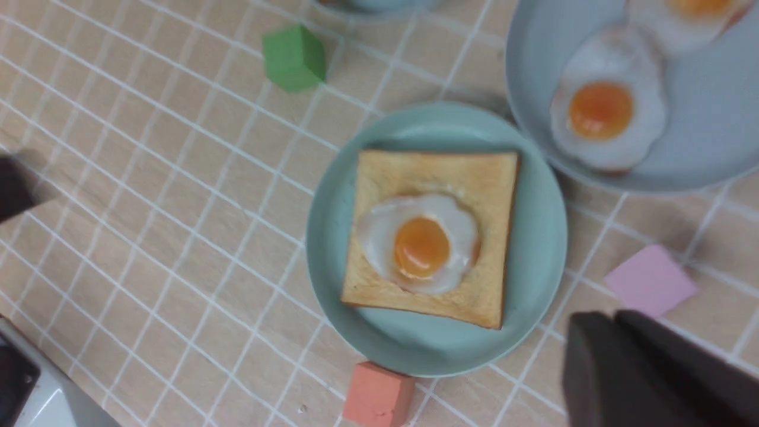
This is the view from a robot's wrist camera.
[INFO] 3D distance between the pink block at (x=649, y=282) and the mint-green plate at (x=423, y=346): 15 cm.
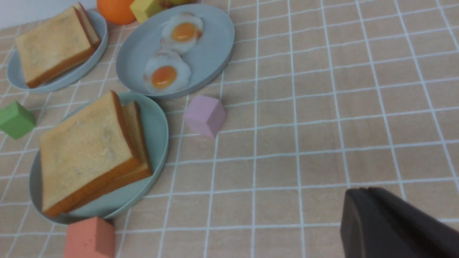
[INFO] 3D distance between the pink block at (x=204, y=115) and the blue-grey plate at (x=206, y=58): 13 cm.
